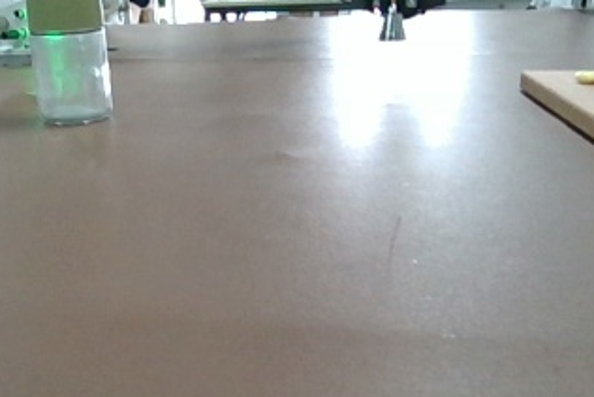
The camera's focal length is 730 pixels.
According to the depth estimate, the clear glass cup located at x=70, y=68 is 67.2cm from the camera.
